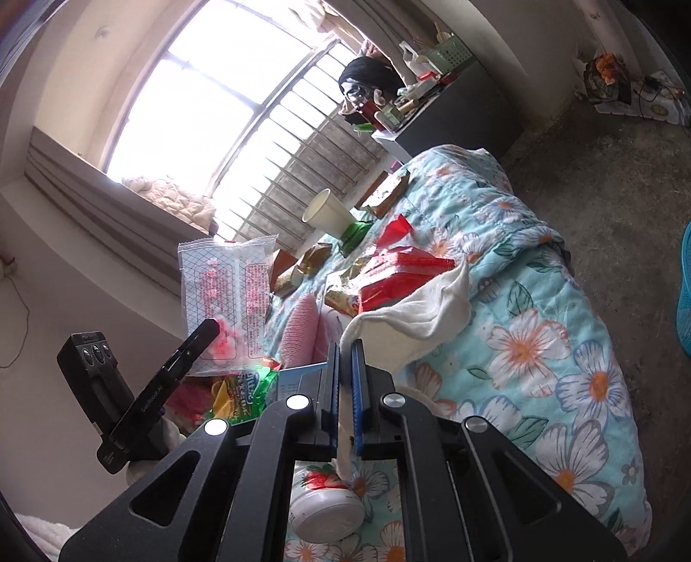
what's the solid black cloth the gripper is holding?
The cloth at the gripper is white, not black.
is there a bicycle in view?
No, no bicycle.
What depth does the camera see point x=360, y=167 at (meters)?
~2.24 m
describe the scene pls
A gripper holds a white cloth over a blue flower-print bed cluttered with packets and other items, with a bright barred window behind.
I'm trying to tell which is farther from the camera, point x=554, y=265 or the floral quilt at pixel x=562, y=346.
point x=554, y=265
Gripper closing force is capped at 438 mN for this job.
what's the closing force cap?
The closing force cap is 438 mN.
